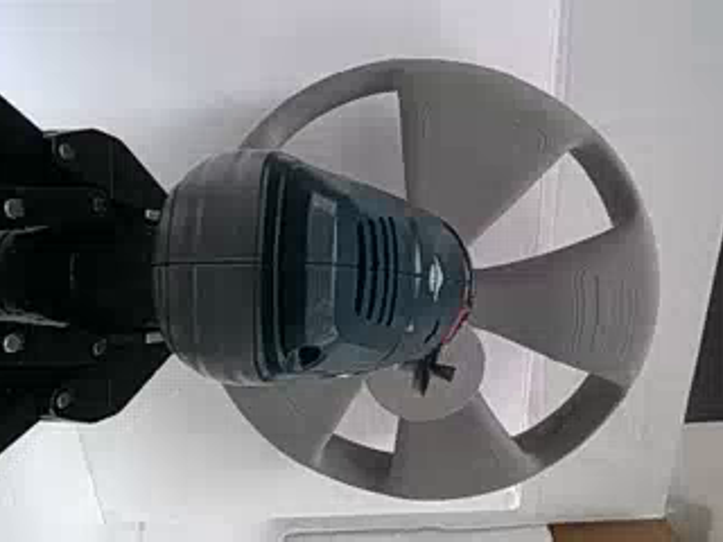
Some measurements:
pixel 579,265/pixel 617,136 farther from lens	pixel 617,136
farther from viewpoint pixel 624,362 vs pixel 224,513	pixel 224,513
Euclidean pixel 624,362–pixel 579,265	69 millimeters
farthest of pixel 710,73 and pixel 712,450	pixel 712,450
